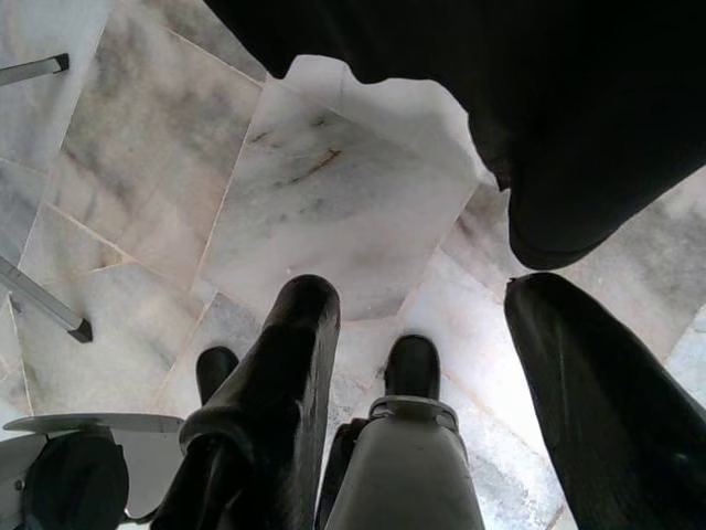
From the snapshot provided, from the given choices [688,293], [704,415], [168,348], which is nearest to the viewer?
[704,415]

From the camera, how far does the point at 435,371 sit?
1.951ft

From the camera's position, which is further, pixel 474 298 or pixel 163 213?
pixel 163 213

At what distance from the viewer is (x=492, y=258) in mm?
609

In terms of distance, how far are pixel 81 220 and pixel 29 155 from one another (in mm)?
154

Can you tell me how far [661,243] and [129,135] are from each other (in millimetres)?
803

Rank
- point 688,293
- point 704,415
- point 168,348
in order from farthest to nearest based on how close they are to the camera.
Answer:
1. point 168,348
2. point 688,293
3. point 704,415

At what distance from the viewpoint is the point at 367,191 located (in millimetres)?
646

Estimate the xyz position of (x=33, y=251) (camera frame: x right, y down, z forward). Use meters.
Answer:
(-0.537, -0.017, 0.741)

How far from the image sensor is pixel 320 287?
3.87 inches

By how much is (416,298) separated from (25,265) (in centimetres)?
65.2

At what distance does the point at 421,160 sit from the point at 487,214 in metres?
0.12

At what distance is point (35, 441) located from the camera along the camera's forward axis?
0.30m

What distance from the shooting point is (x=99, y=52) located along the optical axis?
0.74 m

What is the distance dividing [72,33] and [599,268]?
91.0 cm

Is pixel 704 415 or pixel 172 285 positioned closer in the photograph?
pixel 704 415

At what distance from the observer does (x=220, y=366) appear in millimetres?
651

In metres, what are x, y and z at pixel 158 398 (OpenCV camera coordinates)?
(-0.304, 0.213, 0.688)

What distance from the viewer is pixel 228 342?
0.67 metres

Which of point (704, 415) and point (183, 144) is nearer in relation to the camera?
point (704, 415)

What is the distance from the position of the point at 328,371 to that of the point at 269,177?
612 mm

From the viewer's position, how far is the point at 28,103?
2.481 feet

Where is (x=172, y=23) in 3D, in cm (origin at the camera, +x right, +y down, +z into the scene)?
(-29.4, -38.4, 71.4)
